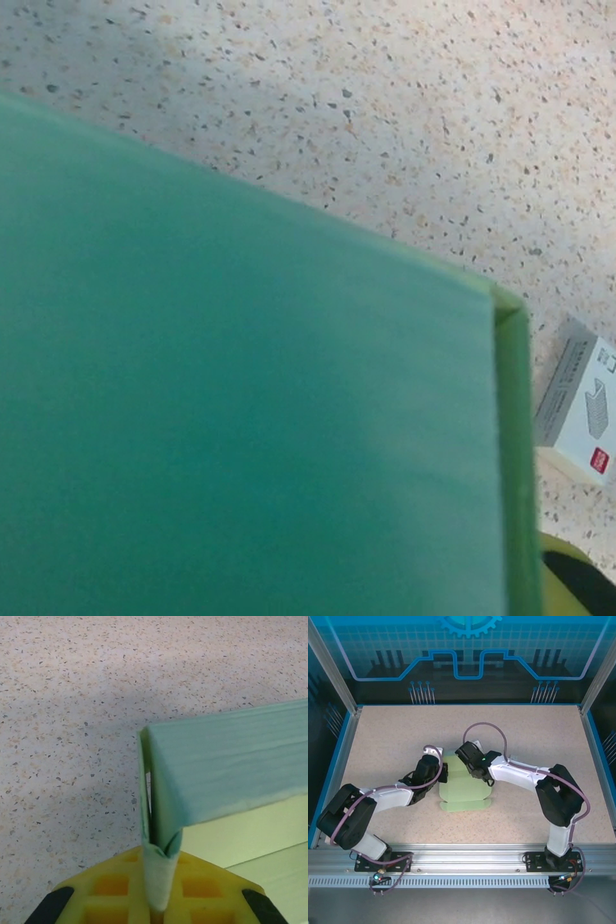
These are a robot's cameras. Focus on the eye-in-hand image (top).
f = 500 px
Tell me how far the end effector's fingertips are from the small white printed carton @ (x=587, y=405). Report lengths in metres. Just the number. 0.157
